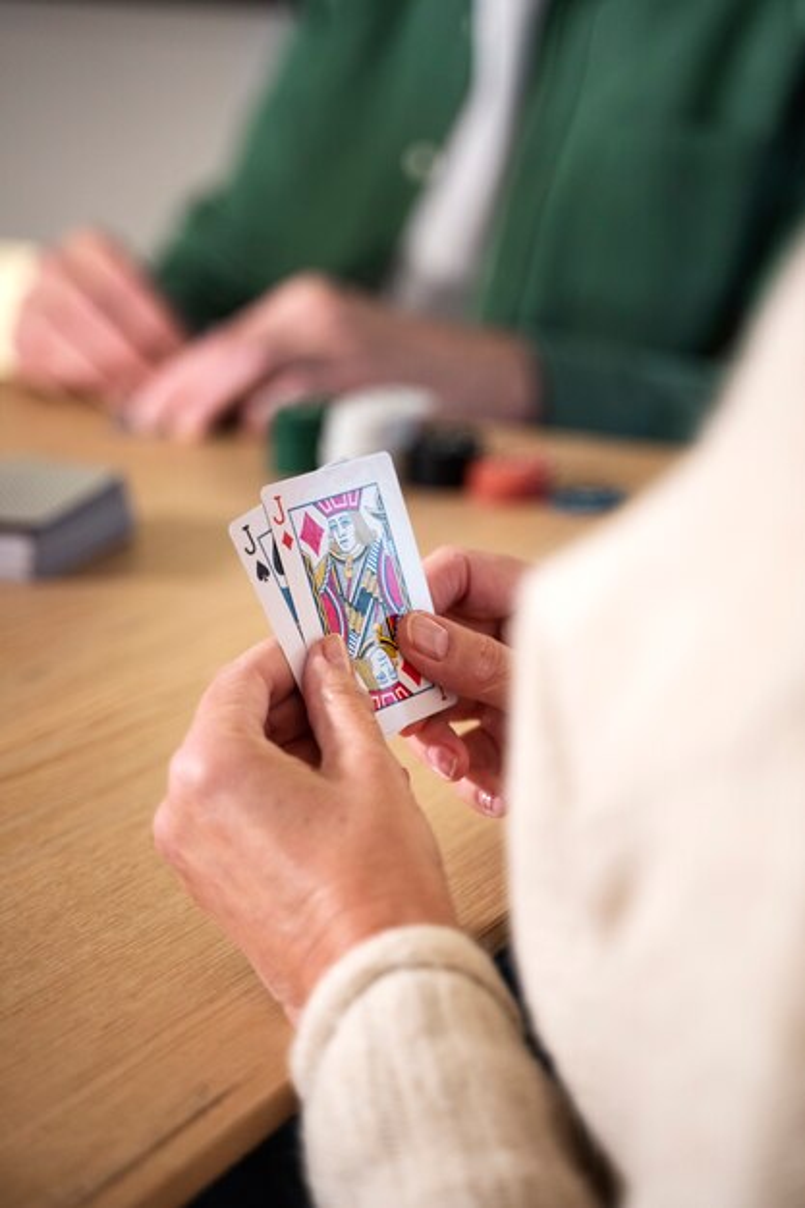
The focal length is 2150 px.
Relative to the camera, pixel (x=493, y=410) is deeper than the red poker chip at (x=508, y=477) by 0.183 m.
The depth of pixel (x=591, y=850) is 0.585 m.
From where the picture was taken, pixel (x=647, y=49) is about 1.355 m away.
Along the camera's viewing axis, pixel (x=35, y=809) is 0.754 m out.
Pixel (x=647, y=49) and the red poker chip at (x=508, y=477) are 0.429 m apart.
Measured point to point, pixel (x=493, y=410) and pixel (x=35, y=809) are 0.547 m apart.
